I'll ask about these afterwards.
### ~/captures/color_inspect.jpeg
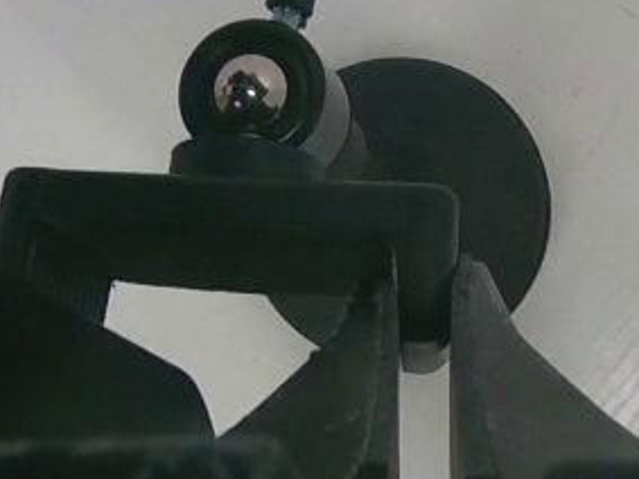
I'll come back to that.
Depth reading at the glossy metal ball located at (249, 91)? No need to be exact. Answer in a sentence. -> The camera is separated from the glossy metal ball located at (249, 91) by 17 centimeters.
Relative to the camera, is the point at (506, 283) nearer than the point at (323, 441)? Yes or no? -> no
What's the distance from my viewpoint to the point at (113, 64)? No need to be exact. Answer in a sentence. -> The z-distance from the camera to the point at (113, 64) is 36 centimeters.
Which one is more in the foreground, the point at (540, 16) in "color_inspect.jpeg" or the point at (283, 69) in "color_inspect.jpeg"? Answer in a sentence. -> Between the point at (540, 16) in "color_inspect.jpeg" and the point at (283, 69) in "color_inspect.jpeg", the one more in the foreground is the point at (283, 69) in "color_inspect.jpeg".
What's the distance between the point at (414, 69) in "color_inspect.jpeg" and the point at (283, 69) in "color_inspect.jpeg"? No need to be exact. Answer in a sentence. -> The distance from the point at (414, 69) in "color_inspect.jpeg" to the point at (283, 69) in "color_inspect.jpeg" is 17 centimeters.
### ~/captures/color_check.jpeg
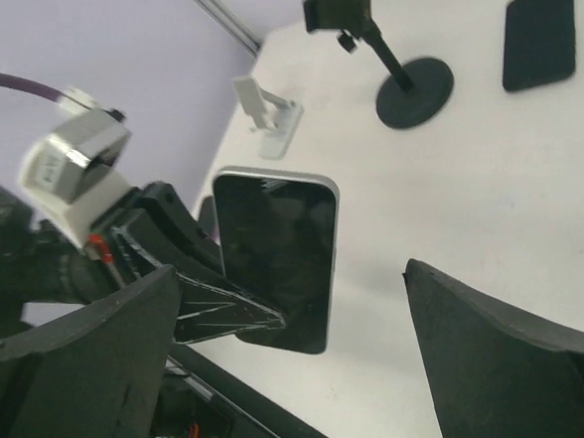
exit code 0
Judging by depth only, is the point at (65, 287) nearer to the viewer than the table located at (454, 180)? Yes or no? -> yes
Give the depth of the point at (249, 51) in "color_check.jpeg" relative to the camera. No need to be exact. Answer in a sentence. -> From the lens, the point at (249, 51) in "color_check.jpeg" is about 98 centimeters away.
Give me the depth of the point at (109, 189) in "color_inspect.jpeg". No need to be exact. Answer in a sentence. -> The point at (109, 189) in "color_inspect.jpeg" is at a depth of 15 centimeters.
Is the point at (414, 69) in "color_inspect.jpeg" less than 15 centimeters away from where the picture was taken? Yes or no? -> no
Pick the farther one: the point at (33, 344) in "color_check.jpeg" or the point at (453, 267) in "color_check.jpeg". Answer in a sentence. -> Between the point at (33, 344) in "color_check.jpeg" and the point at (453, 267) in "color_check.jpeg", the greater distance from the camera belongs to the point at (453, 267) in "color_check.jpeg".
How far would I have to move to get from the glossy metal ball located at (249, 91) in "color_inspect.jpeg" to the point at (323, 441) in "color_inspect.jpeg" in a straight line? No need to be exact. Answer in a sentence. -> The glossy metal ball located at (249, 91) in "color_inspect.jpeg" and the point at (323, 441) in "color_inspect.jpeg" are 10 centimeters apart.
